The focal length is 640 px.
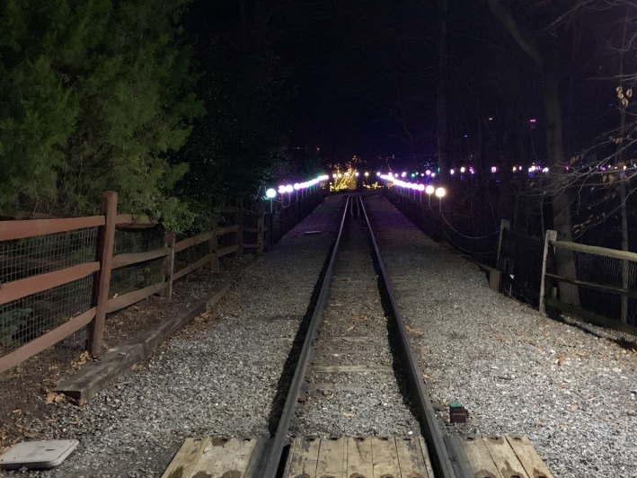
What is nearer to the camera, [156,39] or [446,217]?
[156,39]

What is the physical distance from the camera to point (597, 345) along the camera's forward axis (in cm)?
785

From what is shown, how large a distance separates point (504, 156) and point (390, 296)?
1487 centimetres

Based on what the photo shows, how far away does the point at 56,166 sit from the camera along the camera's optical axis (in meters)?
7.62

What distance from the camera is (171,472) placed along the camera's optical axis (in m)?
4.23

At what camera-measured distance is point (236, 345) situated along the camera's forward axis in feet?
26.2

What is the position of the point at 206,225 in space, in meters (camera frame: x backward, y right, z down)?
(-13.15, -2.27, -0.27)

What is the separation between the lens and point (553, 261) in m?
11.7

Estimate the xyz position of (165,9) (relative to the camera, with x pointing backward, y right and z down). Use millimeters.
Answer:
(-9134, -2153, -3249)

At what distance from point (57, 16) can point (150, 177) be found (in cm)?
265

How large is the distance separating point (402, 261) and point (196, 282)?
19.4 feet

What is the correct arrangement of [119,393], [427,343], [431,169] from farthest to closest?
[431,169] > [427,343] > [119,393]

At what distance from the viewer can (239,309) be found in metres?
10.4

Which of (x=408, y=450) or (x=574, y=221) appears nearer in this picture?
(x=408, y=450)

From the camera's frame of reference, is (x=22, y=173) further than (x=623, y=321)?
No

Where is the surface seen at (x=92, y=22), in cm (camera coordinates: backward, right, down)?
(-734, -254, -245)

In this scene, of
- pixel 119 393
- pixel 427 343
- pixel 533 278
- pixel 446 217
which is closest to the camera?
pixel 119 393

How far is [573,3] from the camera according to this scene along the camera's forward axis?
15837mm

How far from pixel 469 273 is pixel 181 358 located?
837 cm

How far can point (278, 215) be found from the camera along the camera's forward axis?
23.2m

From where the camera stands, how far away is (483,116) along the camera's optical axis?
28573mm

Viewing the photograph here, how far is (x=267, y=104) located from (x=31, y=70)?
39.7 ft

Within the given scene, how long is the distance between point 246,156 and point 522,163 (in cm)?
1272
